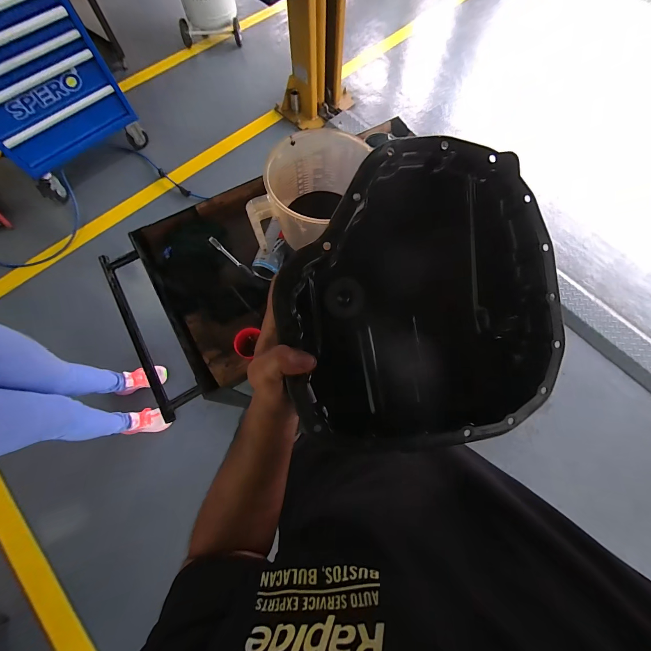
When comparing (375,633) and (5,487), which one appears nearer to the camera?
(375,633)

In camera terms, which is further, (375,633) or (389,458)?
(389,458)

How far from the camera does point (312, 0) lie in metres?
1.415

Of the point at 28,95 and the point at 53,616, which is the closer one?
the point at 53,616

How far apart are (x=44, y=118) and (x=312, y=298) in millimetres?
1995

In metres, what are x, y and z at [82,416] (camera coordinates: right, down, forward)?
(-0.836, 0.312, 0.989)

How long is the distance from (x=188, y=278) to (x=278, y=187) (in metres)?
0.304

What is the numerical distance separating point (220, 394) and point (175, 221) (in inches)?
18.17

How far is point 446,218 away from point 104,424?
1.344m

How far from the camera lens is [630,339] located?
1.555 meters

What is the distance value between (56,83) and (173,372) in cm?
146.4

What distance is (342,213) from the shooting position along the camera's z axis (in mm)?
272

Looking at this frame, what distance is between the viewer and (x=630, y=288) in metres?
1.646

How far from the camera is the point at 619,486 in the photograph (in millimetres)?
1335

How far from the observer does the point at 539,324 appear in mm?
307

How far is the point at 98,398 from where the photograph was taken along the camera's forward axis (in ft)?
3.753

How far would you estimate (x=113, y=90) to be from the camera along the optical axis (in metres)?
1.542

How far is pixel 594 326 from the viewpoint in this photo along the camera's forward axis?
156.6 centimetres

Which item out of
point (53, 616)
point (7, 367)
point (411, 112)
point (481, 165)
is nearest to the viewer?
point (481, 165)

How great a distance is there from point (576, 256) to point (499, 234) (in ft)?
6.317

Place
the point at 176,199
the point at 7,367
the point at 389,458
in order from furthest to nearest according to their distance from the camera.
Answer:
1. the point at 176,199
2. the point at 7,367
3. the point at 389,458

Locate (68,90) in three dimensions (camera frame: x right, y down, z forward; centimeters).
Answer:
(-125.5, -114.9, 140.4)

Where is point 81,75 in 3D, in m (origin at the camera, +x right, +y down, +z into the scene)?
(-1.192, -1.222, 1.404)
